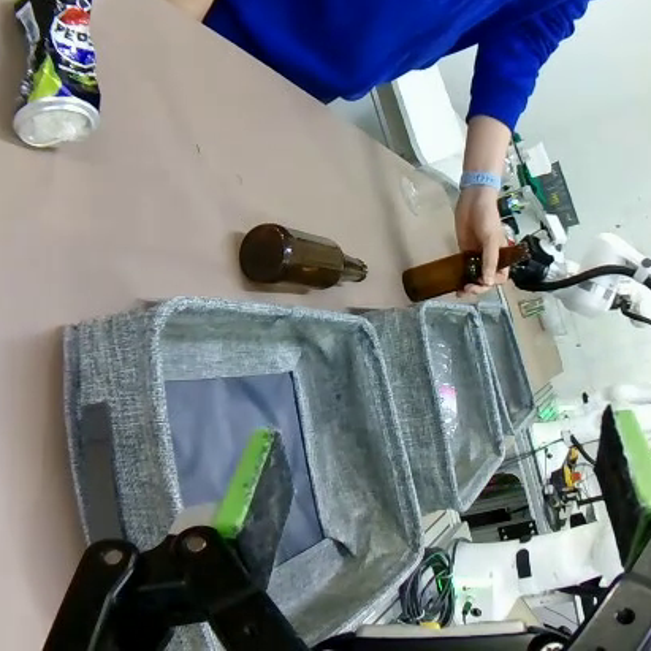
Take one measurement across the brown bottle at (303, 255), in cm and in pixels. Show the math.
Actual size ≈ 4.8 cm
Edges: (301, 284), (305, 234)
Size in the image = √((305 − 301)² + (284 − 234)²) = 50 px
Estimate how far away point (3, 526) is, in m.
0.243
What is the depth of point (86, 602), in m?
0.078
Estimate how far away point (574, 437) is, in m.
2.034
